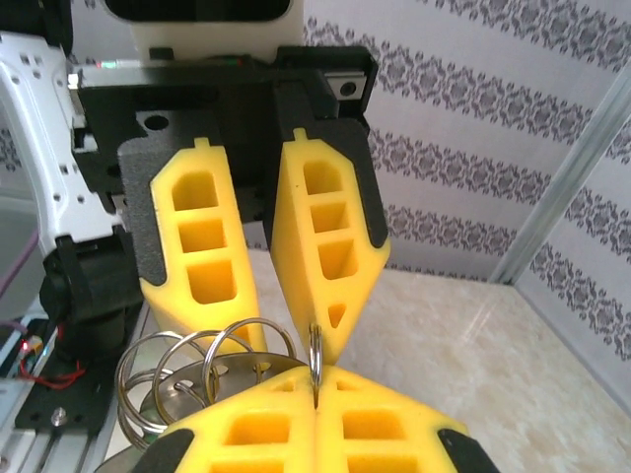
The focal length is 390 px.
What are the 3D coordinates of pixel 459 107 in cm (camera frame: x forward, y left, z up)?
(67.2, -25.1, 23.1)

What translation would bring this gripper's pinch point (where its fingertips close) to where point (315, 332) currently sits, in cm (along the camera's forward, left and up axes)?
(0.3, 0.1, 1.3)

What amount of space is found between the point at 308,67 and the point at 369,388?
0.104 m

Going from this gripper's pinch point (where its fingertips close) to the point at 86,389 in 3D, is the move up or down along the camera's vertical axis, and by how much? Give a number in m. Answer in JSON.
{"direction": "down", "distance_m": 0.112}

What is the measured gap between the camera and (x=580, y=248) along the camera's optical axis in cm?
74.7

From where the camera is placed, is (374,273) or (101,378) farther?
(101,378)

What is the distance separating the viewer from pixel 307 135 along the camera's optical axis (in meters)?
0.111

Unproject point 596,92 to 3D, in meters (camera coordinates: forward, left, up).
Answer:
(0.690, -0.506, 0.267)

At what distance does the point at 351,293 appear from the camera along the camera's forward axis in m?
0.102

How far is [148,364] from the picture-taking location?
42.9 cm

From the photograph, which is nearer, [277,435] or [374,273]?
[277,435]

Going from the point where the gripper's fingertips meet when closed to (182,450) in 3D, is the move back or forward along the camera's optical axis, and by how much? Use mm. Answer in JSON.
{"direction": "back", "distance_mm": 34}

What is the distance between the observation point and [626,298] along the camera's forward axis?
2.137 ft

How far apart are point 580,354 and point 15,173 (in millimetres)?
1012

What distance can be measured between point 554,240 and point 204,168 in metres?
0.880

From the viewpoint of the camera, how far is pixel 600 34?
25.09 inches

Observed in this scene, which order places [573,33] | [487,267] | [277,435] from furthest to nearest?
[487,267] > [573,33] > [277,435]

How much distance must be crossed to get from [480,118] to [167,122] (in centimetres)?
69.6

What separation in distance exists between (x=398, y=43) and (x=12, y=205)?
0.657 meters

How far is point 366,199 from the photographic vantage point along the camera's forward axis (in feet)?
0.362

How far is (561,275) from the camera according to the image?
777 mm

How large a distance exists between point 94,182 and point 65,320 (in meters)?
0.288

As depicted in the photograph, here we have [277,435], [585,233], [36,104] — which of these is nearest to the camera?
[277,435]

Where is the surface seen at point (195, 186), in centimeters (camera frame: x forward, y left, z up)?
(10.3, 3.2, 1.4)

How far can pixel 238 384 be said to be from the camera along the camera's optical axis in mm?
95

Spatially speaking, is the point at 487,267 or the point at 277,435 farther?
the point at 487,267

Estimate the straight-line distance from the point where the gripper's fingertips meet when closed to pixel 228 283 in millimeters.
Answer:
35
